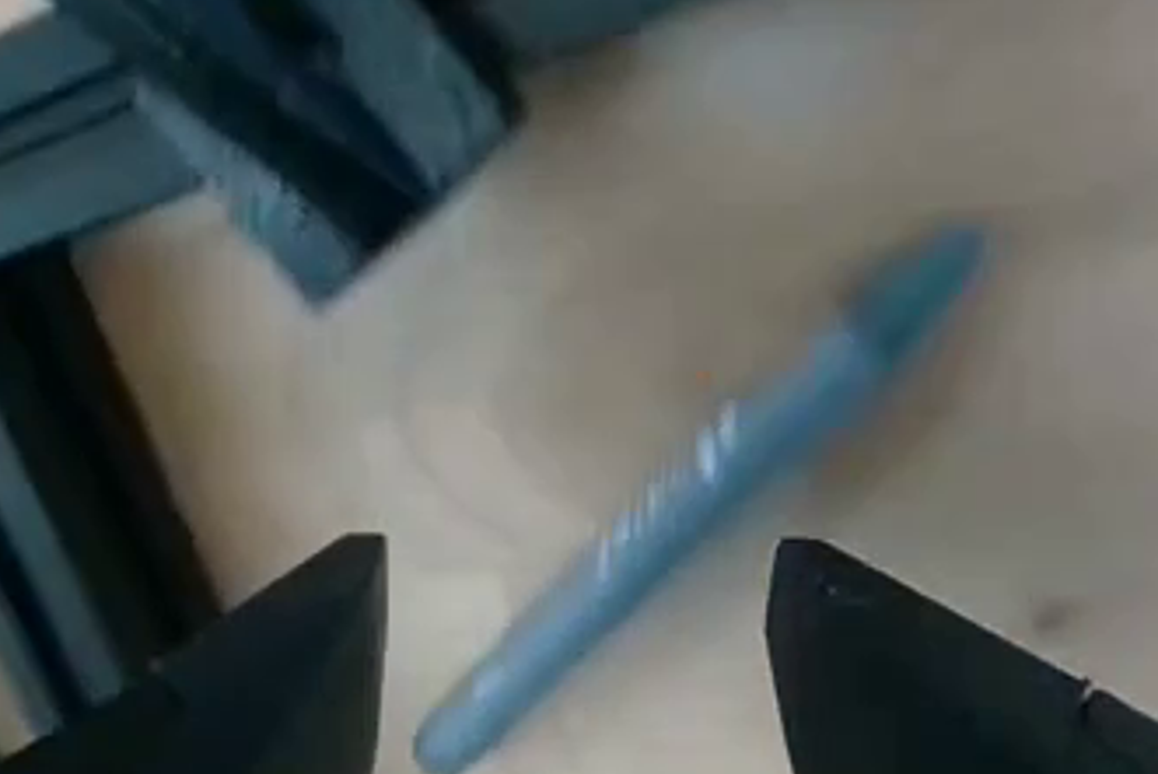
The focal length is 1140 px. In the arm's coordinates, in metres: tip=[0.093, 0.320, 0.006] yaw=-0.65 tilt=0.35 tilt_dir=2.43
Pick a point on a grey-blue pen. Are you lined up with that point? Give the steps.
Grey-blue pen: pixel (701, 499)
Going straight down, the gripper lands at: (627, 524)
Gap right in the image ≈ 0.008 m
Gap up in the image ≈ 0.005 m
Image right, in the arm's axes = (cos(yaw), sin(yaw)) = (cos(-0.65), sin(-0.65)) = (0.796, -0.605)
Image up, in the arm's axes = (-sin(yaw), cos(yaw)) = (0.605, 0.796)
Move = gap right × image right + gap up × image up = 0.008 × (0.796, -0.605) + 0.005 × (0.605, 0.796) = (0.009, -0.001) m
New position = tip + move = (0.093, 0.320) + (0.009, -0.001) = (0.102, 0.319) m
Length of the move = √(0.009² + (-0.001)²) = 0.009 m
Lined up (within 0.02 m)? 0.009 < 0.02, so yes
